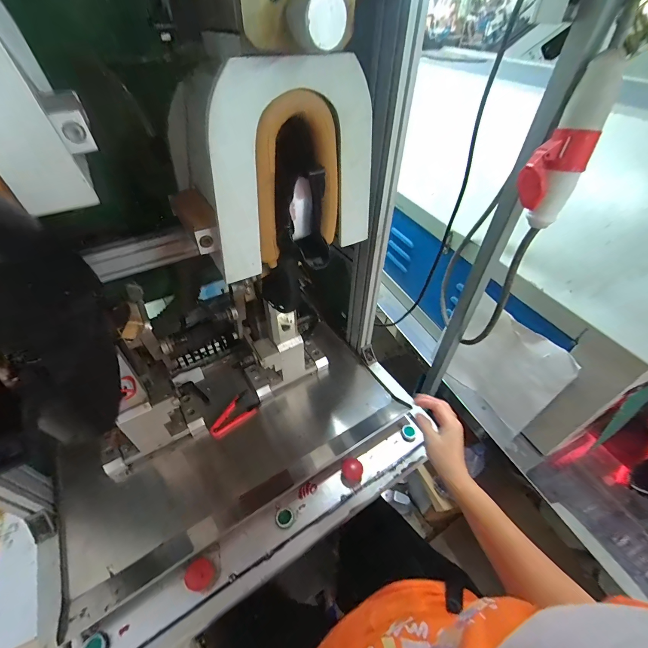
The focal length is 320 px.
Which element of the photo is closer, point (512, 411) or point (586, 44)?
point (586, 44)

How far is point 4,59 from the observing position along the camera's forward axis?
188 mm

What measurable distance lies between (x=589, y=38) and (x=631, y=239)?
30.9 centimetres

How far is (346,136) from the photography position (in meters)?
0.326

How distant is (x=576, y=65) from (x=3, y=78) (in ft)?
1.779

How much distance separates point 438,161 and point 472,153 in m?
0.133

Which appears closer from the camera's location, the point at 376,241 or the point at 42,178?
the point at 42,178

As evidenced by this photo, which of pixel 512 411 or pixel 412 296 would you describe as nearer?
pixel 512 411

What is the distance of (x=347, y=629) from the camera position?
0.399 meters

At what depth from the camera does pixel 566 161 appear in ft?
1.257

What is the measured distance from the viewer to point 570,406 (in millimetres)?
629

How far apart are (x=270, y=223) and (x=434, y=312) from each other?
666 millimetres

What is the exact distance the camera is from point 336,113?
0.303 m

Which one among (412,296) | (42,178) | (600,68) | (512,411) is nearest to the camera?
(42,178)

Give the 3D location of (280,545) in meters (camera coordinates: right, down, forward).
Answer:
(-0.069, 0.352, 0.501)

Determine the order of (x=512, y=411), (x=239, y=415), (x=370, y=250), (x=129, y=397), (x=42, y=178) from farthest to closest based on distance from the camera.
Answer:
(x=512, y=411)
(x=239, y=415)
(x=370, y=250)
(x=129, y=397)
(x=42, y=178)

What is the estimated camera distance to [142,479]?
0.637 metres

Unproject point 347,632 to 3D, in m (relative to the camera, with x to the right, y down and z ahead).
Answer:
(0.029, 0.386, 0.395)

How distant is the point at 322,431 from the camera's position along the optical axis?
0.819 m

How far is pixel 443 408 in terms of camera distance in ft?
1.642

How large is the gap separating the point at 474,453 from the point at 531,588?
54.6 cm

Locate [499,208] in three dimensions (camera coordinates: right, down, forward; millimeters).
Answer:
(280, -185, 503)

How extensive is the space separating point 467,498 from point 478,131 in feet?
1.921
